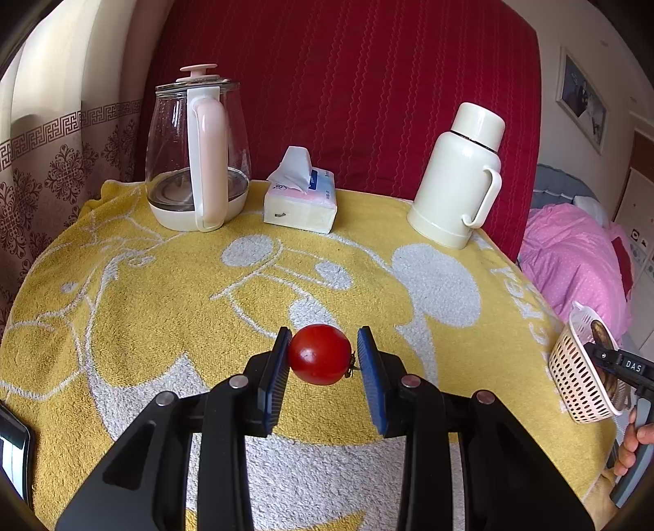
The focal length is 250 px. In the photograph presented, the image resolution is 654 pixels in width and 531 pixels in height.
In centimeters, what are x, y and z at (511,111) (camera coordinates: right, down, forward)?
(85.9, -72.4, 73.3)

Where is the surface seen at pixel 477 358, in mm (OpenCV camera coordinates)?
(159, 92, 215)

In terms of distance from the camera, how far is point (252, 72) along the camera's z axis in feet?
2.007

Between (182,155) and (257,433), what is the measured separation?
289 mm

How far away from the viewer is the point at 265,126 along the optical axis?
0.710 m

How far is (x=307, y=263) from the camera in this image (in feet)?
0.893

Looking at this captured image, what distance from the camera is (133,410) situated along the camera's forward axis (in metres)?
0.115

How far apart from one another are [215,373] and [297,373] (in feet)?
0.299

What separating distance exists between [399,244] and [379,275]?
9.9 centimetres

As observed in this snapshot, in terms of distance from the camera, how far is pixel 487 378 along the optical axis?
19.6cm

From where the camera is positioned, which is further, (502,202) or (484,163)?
(502,202)

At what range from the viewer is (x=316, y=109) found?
2.305ft

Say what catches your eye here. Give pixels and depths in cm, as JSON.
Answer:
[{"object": "tomato", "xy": [320, 354], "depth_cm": 10.2}]

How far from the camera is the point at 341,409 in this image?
160 mm

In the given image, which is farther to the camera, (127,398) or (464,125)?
(464,125)

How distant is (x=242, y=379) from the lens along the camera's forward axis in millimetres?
77

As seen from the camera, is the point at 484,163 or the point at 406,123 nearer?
the point at 484,163

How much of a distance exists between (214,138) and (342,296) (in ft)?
0.625
